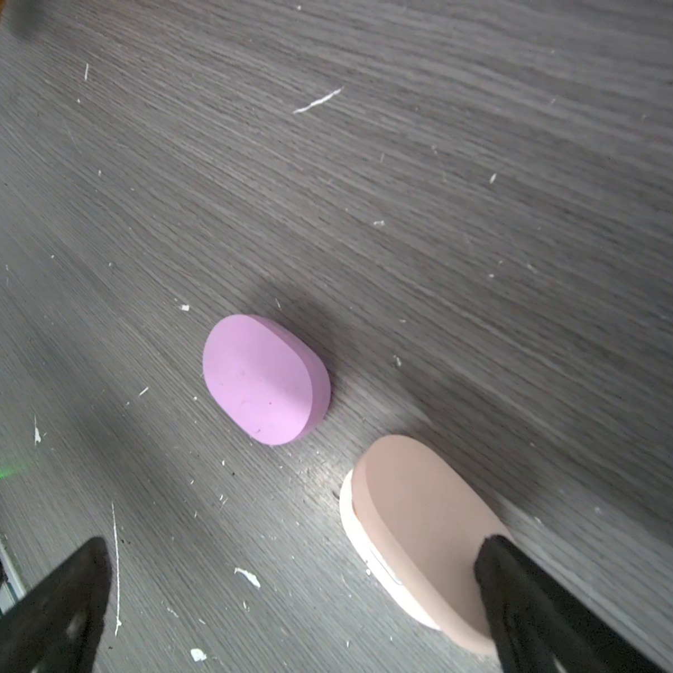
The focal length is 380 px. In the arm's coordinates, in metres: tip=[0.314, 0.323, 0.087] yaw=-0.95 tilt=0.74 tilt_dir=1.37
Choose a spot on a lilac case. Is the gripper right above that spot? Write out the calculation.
Lilac case: pixel (267, 379)
Spot straight below the gripper: (384, 478)
Error right in the picture ≈ -0.039 m
Error up in the picture ≈ 0.038 m
Picture right, in the arm's axes = (cos(yaw), sin(yaw)) = (cos(-0.95), sin(-0.95)) = (0.582, -0.813)
Picture up, in the arm's axes = (-sin(yaw), cos(yaw)) = (0.813, 0.582)
Move = error right · picture right + error up · picture up = -0.039 · (0.582, -0.813) + 0.038 · (0.813, 0.582) = (0.008, 0.054) m
Target = tip + move = (0.314, 0.323) + (0.008, 0.054) = (0.322, 0.377) m
Length of the move = √(0.008² + 0.054²) = 0.055 m
Lined up (within 0.02 m)? 0.055 ≥ 0.02, so no
